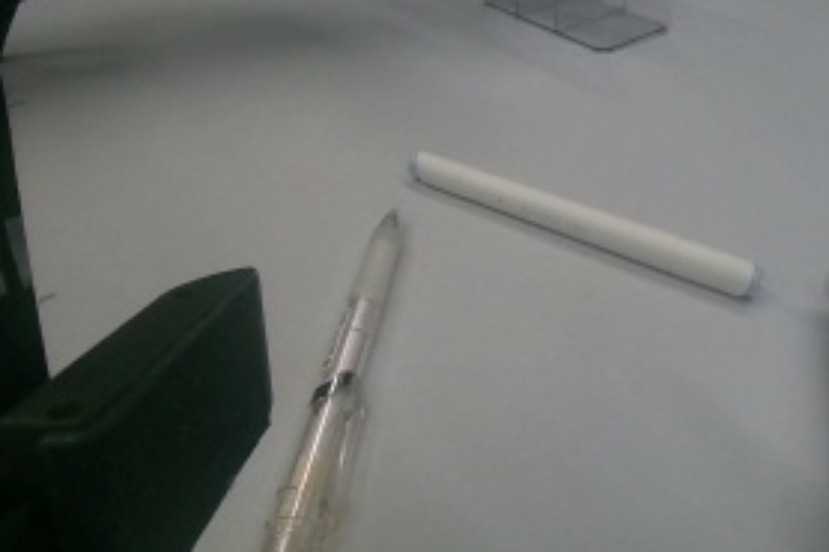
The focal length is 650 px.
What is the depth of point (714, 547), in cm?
15.0
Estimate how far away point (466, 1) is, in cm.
46.5
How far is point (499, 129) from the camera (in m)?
0.313
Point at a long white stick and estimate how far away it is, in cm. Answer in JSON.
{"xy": [585, 222], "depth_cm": 23.4}
